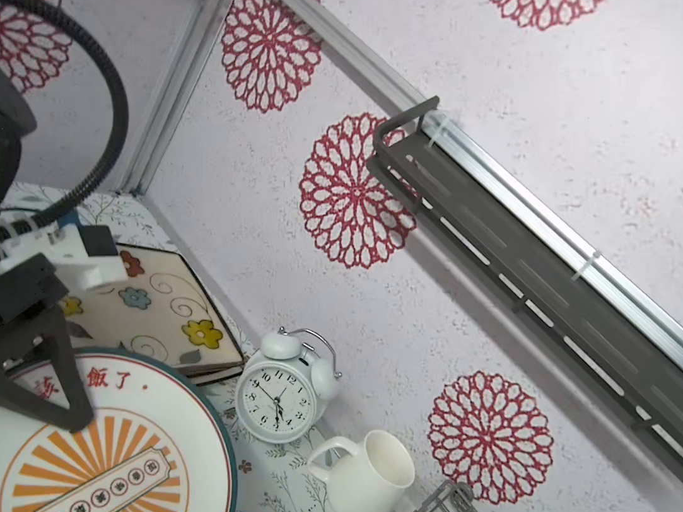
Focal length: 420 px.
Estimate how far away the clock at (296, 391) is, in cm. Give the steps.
True size ≈ 10.8 cm
Opposite edges: (249, 359), (324, 410)
Size in the image = √((324 - 249)² + (410 - 359)²) = 91 px
Depth = focal length · true size / size in the image = 420 · 10.8 / 91 = 49.8 cm
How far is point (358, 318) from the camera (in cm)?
64.8
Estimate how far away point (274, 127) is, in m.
0.68
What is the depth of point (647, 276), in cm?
47.5
